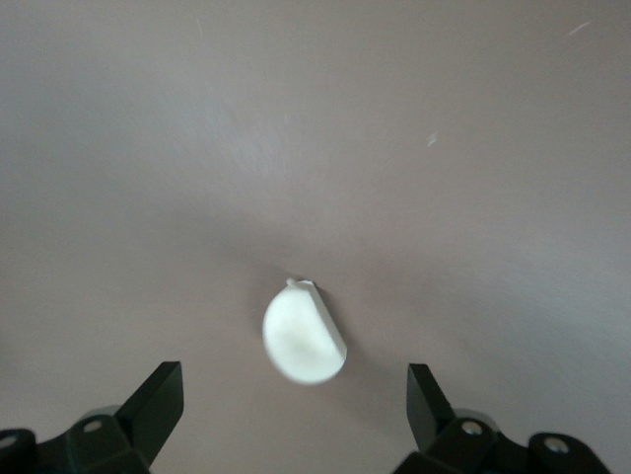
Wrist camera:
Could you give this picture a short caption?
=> Small white object near a gripper
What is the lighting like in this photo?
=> It's soft and rather dim, with a faint sheen on the surface.
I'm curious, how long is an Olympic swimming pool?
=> 50 metres
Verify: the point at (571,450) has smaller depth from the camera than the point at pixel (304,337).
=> Yes.
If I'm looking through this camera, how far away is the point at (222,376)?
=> 10.8 inches.
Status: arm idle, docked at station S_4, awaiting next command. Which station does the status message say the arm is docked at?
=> Station S_4
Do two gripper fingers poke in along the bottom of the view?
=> Yes, one shows at the lower left and one at the lower right.
